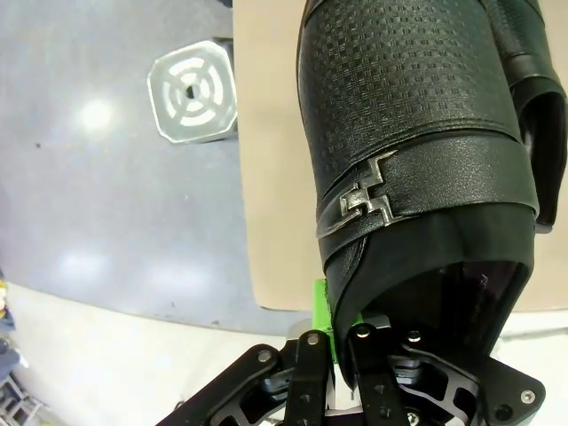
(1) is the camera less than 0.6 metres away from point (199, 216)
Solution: no
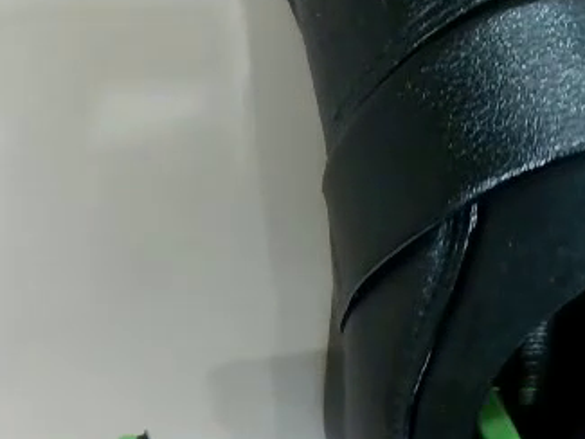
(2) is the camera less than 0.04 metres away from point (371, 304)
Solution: no
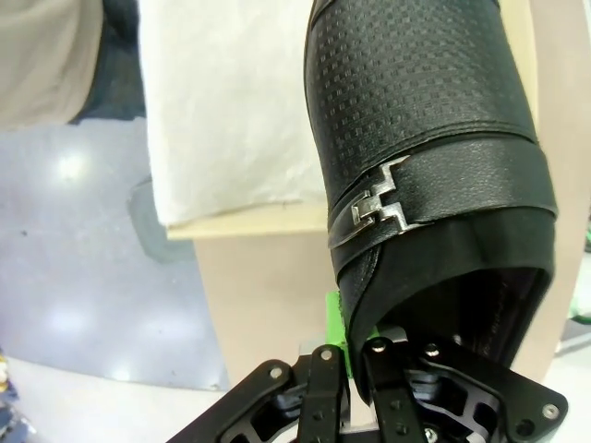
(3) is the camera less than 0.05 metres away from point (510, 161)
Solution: no
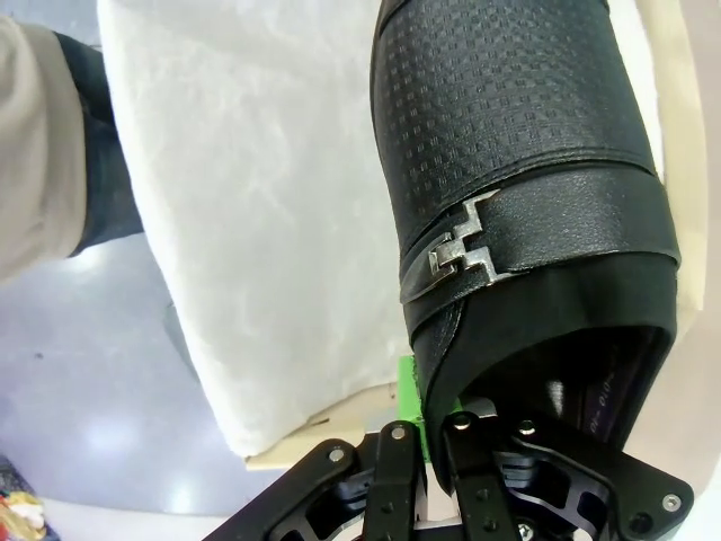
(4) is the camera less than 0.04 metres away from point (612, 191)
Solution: no
